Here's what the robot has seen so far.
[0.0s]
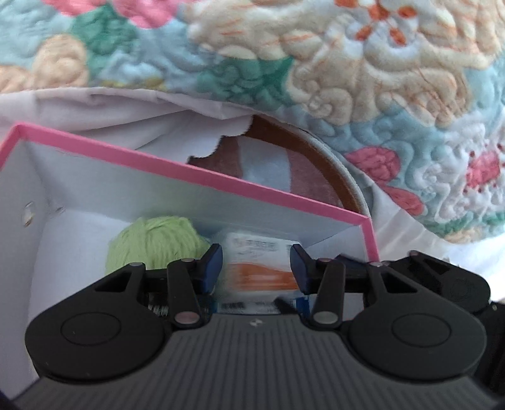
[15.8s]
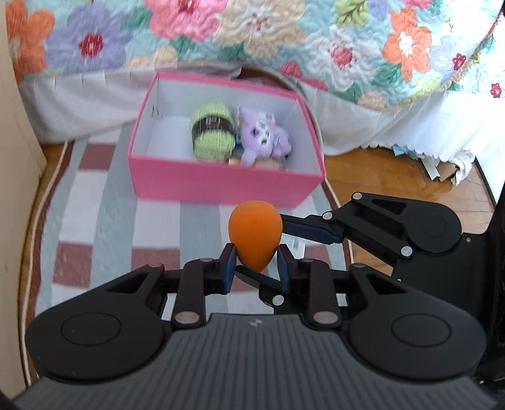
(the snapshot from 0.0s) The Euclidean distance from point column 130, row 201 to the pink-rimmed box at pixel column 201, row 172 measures 68 mm.
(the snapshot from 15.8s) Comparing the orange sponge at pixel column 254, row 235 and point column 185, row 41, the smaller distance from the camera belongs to the orange sponge at pixel column 254, row 235.
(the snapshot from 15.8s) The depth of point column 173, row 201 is 361 mm.
